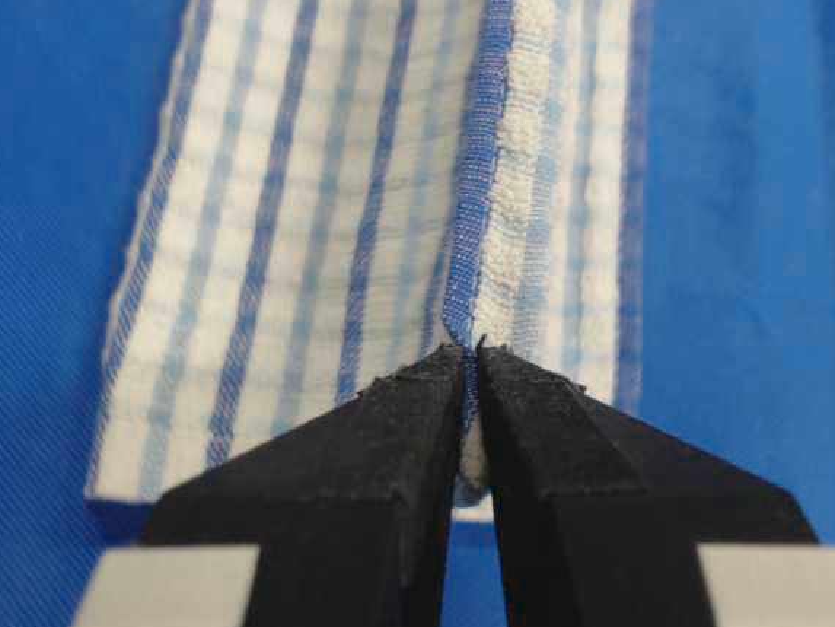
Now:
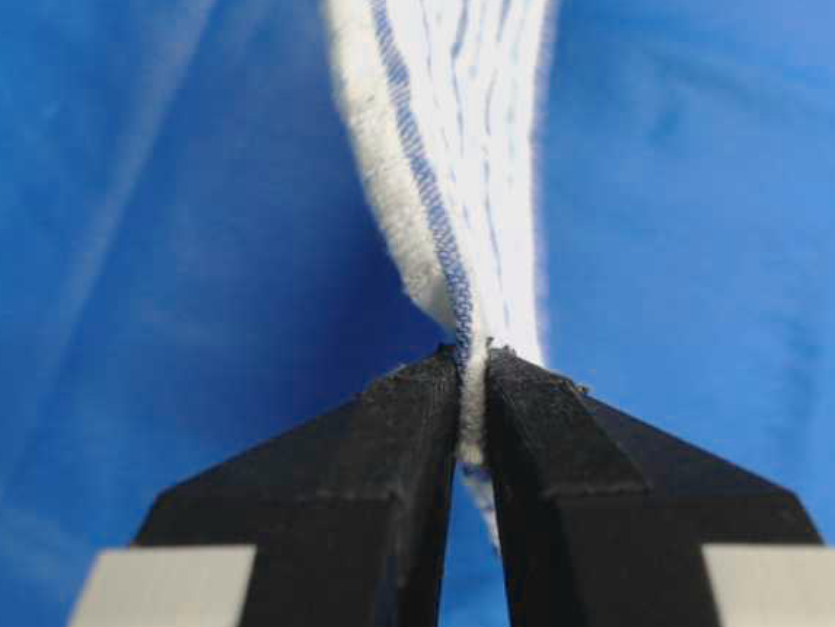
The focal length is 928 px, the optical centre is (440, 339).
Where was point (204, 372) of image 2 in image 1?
out of view
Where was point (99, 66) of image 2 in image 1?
out of view
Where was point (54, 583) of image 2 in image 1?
out of view
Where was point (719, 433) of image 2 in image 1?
[633, 221]
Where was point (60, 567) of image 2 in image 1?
out of view
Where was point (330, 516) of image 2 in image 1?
on the gripper
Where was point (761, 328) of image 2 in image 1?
[673, 79]
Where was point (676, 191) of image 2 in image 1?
out of view
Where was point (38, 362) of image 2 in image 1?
out of view
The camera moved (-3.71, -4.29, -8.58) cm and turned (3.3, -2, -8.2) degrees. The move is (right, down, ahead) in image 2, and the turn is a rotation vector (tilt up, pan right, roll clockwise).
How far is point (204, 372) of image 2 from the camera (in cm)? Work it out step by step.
In image 1: out of view, so can't triangulate
Depth ≈ 32.4 cm
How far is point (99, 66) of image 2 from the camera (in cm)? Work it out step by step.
In image 1: out of view, so can't triangulate
Depth ≈ 35.6 cm
